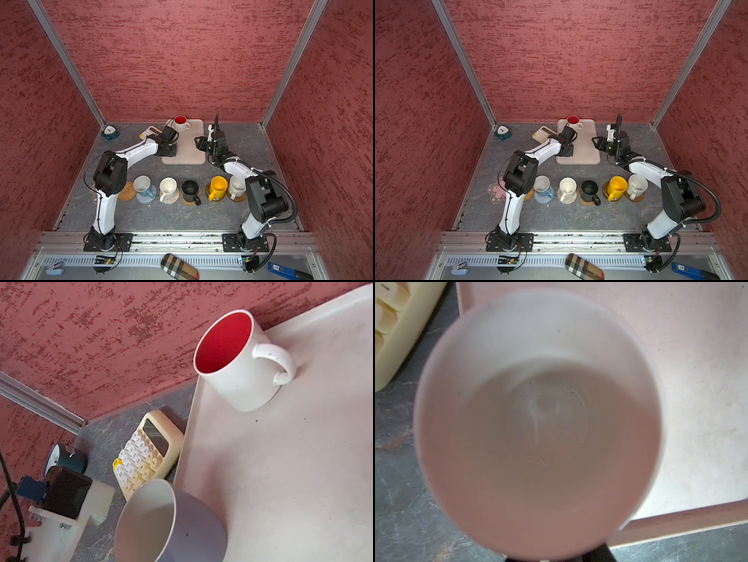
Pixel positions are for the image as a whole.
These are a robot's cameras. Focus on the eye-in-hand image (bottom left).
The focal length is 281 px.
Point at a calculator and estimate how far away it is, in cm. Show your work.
Position in the image: (148, 454)
Edges: (123, 495), (171, 421)
Size in pixels = √((171 - 123)² + (495 - 421)²) = 88 px
True size ≈ 13.1 cm
Depth = focal length × true size / size in pixels = 281 × 13.1 / 88 = 41.8 cm
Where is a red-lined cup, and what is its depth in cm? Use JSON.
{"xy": [242, 360], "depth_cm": 29.2}
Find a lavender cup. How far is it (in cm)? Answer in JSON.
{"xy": [176, 536], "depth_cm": 24.7}
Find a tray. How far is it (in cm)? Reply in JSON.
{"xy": [335, 510], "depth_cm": 24.6}
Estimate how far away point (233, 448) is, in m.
0.354
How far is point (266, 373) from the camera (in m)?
0.316
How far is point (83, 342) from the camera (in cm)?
49.6
